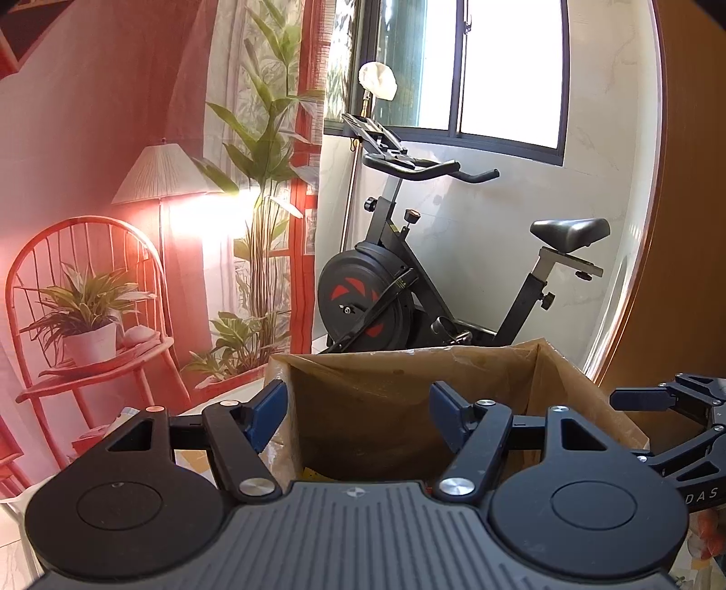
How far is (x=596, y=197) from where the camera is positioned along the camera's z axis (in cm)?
90.2

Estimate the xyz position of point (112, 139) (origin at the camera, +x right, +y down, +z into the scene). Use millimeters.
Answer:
(-500, -342, 492)

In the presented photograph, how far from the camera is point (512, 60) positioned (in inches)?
40.87

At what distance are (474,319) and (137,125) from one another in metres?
1.34

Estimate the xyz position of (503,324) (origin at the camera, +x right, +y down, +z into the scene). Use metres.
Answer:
(0.464, 0.056, 1.007)

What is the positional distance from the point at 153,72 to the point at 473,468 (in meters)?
0.82

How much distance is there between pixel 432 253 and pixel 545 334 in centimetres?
59.2

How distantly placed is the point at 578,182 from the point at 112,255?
4.512ft

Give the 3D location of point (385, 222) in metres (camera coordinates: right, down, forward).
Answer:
(0.100, -0.304, 1.195)

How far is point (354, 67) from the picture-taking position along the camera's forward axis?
142.8 centimetres

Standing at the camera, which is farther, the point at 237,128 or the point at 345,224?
the point at 345,224

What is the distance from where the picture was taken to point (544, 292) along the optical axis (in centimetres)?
114.2

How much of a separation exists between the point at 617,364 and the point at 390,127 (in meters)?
1.44

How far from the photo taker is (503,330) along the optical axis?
1.02 meters

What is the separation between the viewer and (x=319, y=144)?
3.059 ft

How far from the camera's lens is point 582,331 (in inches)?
41.81

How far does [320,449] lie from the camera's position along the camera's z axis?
349 mm

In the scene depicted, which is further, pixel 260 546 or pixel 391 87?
pixel 391 87

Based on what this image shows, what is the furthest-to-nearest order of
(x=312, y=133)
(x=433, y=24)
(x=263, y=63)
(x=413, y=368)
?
(x=433, y=24), (x=312, y=133), (x=263, y=63), (x=413, y=368)

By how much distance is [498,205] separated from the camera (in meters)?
1.17

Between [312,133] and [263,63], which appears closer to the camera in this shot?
[263,63]

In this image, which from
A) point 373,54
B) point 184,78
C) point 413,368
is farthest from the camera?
point 373,54

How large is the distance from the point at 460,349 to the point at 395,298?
895mm
